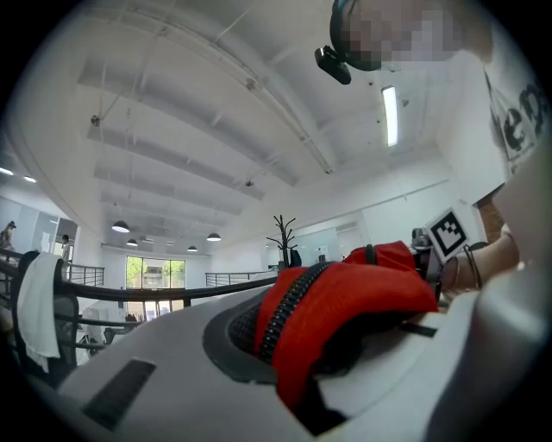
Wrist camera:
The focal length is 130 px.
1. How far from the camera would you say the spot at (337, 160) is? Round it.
about 307 cm
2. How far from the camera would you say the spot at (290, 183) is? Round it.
about 389 cm
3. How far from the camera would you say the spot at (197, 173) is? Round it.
about 310 cm
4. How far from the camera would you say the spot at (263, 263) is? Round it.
about 478 cm
